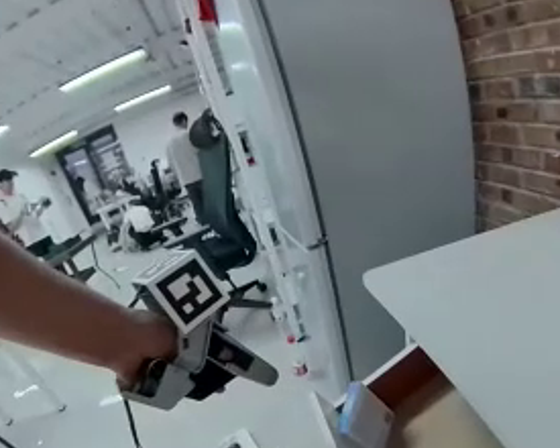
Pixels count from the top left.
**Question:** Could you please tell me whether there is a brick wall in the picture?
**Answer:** Yes, there is a brick wall in the picture.

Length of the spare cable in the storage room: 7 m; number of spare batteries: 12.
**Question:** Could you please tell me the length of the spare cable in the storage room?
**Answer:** The spare cable in the storage room is 7 m long.

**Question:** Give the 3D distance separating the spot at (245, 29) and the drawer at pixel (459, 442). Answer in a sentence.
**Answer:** A straight line from the spot at (245, 29) to the drawer at pixel (459, 442) would be 910 mm long.

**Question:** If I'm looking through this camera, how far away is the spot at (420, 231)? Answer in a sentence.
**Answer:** The camera sees the spot at (420, 231) at a depth of 896 mm.

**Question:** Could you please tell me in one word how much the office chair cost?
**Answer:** Unknown

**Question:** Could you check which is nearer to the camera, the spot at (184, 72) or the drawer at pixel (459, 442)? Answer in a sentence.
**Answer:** Weighing the spot at (184, 72) against the drawer at pixel (459, 442) for camera distance, the nearer is the drawer at pixel (459, 442).

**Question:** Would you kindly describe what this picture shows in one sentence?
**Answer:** A person's arm holds a gripper device with a black-and-white marker cube in a bright workspace, with a tall grey panel, a white tabletop, an open drawer, an office chair and several people in the background.

